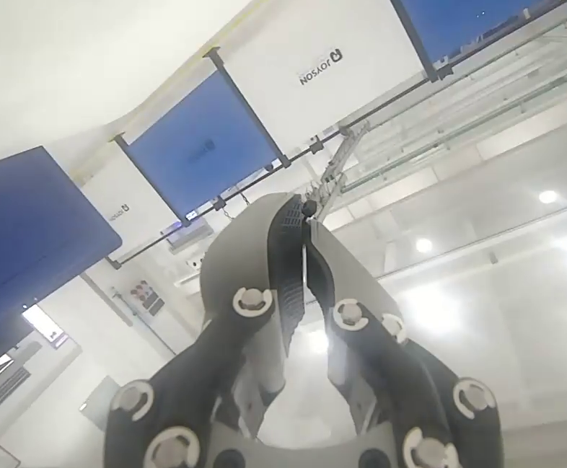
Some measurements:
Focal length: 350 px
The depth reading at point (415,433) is 0.06 meters.
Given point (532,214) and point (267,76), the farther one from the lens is point (532,214).
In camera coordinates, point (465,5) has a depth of 2.25 meters.
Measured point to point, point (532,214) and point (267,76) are 3.83 meters apart.
